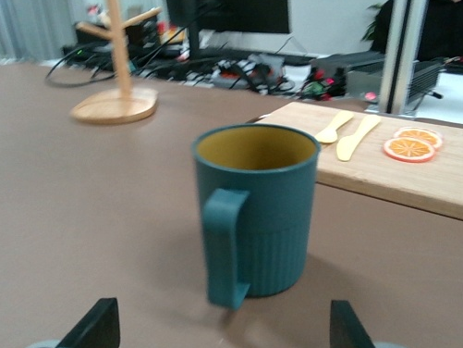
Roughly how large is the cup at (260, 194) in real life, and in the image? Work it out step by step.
True span ≈ 12.0 cm
Endpoints: (253, 124), (271, 295)
Apparent span = √((271 − 253)² + (295 − 124)²) = 172 px
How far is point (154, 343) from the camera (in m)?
0.208
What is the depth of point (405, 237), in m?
0.303
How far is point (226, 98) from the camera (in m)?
0.727
